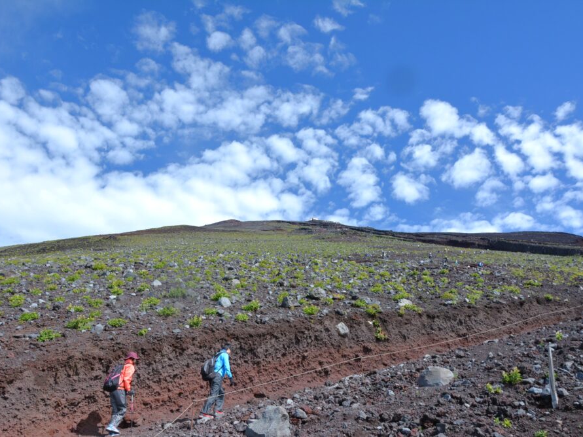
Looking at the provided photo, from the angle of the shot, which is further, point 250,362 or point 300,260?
point 300,260

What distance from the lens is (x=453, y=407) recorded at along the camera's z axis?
350 inches

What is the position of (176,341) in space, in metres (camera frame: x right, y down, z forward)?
(-3.78, 4.04, 13.61)

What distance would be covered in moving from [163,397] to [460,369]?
8.68m

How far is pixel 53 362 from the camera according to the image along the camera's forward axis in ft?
38.6

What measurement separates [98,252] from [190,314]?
18.0 m

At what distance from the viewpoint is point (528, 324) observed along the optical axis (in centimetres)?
1831

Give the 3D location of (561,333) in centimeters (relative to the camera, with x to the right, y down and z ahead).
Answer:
(924, 395, 1426)

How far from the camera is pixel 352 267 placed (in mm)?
25685

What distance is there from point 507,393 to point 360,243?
46.9 metres

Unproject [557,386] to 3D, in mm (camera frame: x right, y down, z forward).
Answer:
(5936, 3772, 9295)

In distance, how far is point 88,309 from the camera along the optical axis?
1482 centimetres

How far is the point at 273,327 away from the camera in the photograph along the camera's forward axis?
15.1m

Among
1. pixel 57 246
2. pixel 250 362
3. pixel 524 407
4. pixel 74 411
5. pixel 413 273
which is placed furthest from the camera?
pixel 57 246

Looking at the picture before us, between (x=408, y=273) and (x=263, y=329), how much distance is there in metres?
12.0

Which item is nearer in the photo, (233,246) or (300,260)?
(300,260)

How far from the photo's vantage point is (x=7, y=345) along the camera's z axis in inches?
474

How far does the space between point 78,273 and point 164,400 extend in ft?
30.9

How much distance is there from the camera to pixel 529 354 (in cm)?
1168

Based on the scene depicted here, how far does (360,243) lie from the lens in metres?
54.1

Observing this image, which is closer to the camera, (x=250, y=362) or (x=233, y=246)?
(x=250, y=362)

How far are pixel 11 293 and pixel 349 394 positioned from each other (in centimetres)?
1290

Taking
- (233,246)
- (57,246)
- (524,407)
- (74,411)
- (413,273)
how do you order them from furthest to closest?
(57,246)
(233,246)
(413,273)
(74,411)
(524,407)
